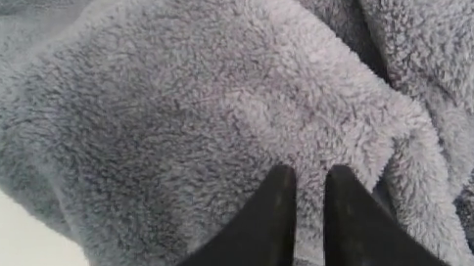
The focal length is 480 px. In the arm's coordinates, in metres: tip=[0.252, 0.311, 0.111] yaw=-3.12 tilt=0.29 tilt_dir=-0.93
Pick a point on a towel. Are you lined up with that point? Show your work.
Towel: at (201, 31)
Going straight down, the gripper lands at: (324, 185)
Error right in the picture ≈ -0.044 m
Error up in the picture ≈ 0.047 m
Picture right, in the arm's axes = (cos(yaw), sin(yaw)) = (cos(-3.12), sin(-3.12)) = (-1.000, -0.022)
Picture up, in the arm's axes = (-sin(yaw), cos(yaw)) = (0.022, -1.000)
Move = error right × picture right + error up × picture up = -0.044 × (-1.000, -0.022) + 0.047 × (0.022, -1.000) = (0.045, -0.046) m
Target = tip + move = (0.252, 0.311) + (0.045, -0.046) = (0.297, 0.265) m
Distance to move = √(0.045² + (-0.046)²) = 0.064 m
Lined up (within 0.02 m)? 0.064 ≥ 0.02, so no
